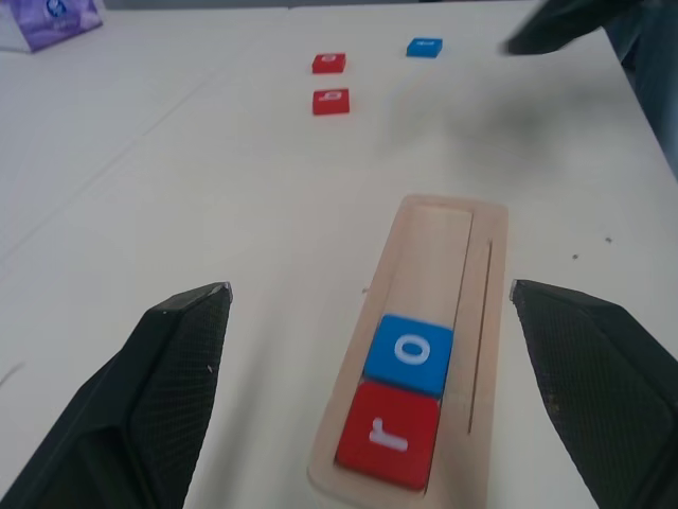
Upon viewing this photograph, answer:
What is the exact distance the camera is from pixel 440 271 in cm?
19.5

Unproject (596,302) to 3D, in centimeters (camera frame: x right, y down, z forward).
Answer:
(5.0, 0.9, 7.9)

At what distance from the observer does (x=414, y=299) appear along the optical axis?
0.605 feet

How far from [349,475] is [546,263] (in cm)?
14.3

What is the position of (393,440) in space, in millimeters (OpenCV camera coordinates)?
(17, 58, 129)

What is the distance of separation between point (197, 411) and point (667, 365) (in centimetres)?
8.0

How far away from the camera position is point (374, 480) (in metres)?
0.128

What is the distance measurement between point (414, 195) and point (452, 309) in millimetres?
89

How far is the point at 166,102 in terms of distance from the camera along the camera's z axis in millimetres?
383

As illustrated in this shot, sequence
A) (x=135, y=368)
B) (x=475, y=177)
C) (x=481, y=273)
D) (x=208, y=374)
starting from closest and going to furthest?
(x=135, y=368), (x=208, y=374), (x=481, y=273), (x=475, y=177)

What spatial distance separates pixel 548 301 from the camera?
0.289ft

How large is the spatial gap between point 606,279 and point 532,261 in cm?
3.4

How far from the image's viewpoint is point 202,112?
36.0cm

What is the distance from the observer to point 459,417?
0.143 m

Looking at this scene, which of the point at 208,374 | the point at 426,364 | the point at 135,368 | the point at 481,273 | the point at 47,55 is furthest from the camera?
the point at 47,55

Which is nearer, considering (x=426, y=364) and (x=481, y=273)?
(x=426, y=364)

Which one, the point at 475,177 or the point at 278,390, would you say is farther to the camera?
the point at 475,177

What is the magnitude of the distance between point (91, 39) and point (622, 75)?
0.648m

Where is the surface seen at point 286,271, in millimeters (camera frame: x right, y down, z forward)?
(-27, 8, 213)

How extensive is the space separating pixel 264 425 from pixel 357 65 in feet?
1.183

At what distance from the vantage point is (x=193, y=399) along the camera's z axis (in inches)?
3.05

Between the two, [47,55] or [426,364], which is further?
[47,55]

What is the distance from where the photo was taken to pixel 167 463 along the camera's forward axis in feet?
0.220
